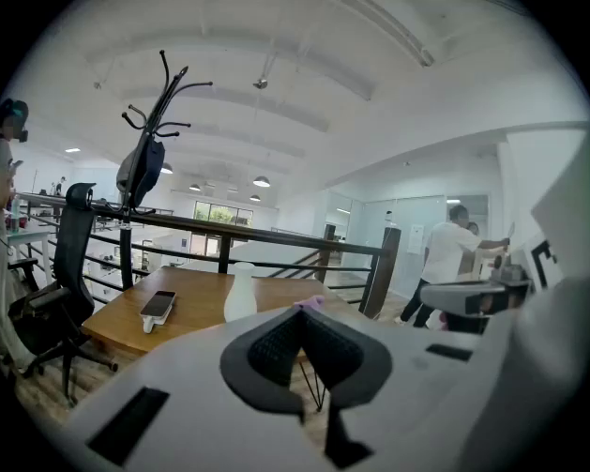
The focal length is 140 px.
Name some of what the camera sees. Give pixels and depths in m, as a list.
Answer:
- pot (242, 292): 0.371 m

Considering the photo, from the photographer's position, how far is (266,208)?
18.317 ft

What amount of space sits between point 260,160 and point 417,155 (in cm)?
436.2

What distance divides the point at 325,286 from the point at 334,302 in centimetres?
20.4

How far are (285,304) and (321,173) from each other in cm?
314.2

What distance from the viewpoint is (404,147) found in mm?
1295

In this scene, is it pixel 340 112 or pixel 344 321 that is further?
pixel 340 112

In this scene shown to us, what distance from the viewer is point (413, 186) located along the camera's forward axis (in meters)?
2.61

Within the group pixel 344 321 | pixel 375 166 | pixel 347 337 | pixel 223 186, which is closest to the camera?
pixel 347 337

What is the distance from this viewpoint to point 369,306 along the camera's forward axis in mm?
1428

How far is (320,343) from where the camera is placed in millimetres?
76

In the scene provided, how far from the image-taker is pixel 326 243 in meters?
1.09

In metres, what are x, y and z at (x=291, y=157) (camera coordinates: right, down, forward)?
(-0.121, -2.487, 4.111)

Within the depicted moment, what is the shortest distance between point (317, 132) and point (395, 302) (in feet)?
14.21

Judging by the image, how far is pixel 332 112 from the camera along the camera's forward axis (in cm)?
248.0

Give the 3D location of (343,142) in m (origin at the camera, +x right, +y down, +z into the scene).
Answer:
(0.953, -1.845, 2.393)

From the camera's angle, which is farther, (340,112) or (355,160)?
(340,112)

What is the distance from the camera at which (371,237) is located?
3770 millimetres
